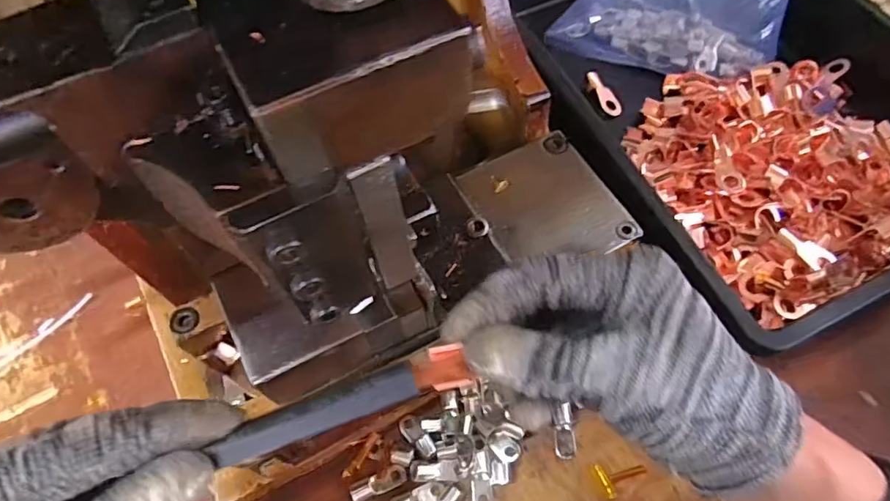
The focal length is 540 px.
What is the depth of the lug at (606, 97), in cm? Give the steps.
Endpoints: (587, 72), (618, 116)
Physical size ≈ 4.3 cm
Size in pixels = √((618 − 587)² + (116 − 72)²) = 54 px
Distance = focal length × physical size ÷ size in pixels = 540 × 4.3 ÷ 54 = 43.0 cm
